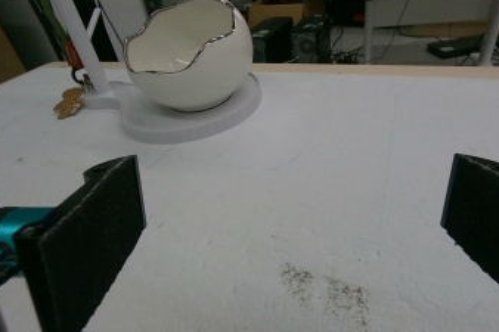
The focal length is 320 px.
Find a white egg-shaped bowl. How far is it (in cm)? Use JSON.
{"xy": [179, 36], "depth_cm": 37.7}
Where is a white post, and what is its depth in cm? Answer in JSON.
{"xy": [64, 5], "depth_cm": 37.0}
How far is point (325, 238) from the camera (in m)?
0.21
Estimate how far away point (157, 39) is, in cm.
36.8
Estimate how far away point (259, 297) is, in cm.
17.9
